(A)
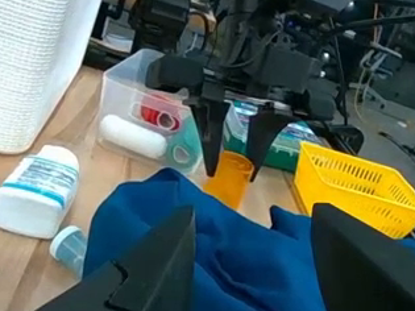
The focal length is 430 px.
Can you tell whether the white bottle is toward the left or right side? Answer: left
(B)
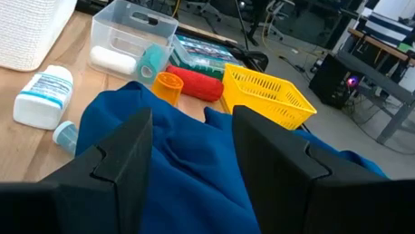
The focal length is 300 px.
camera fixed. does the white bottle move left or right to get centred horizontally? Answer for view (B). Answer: right
